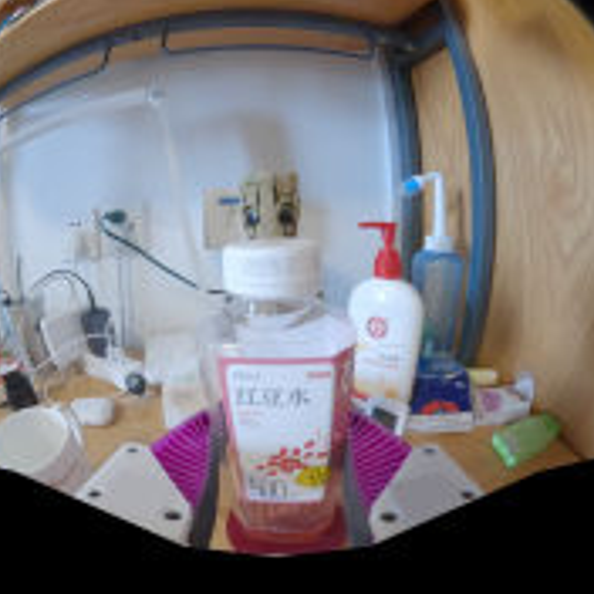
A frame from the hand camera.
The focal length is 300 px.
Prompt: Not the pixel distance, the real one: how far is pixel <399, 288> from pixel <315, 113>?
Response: 13.3 in

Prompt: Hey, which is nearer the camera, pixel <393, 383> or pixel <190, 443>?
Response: pixel <190, 443>

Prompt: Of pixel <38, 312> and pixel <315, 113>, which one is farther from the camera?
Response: pixel <315, 113>

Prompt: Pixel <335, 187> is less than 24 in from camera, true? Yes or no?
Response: yes

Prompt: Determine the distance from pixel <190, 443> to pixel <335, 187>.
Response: 17.2 in

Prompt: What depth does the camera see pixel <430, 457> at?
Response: 3.6 in

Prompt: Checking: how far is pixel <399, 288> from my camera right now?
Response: 9.8 in

